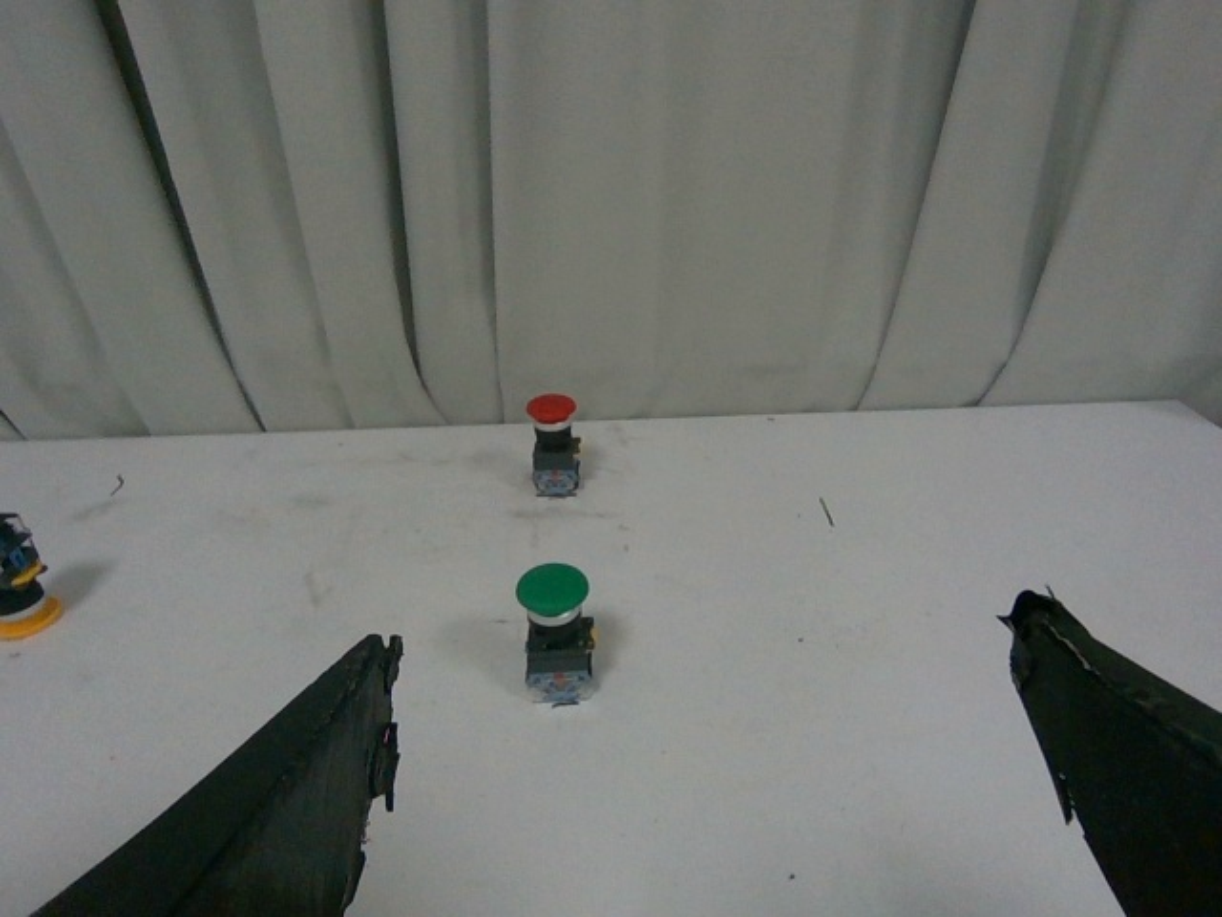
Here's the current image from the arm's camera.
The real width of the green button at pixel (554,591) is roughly 3.7 cm.
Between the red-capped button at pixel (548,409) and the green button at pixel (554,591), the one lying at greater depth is the red-capped button.
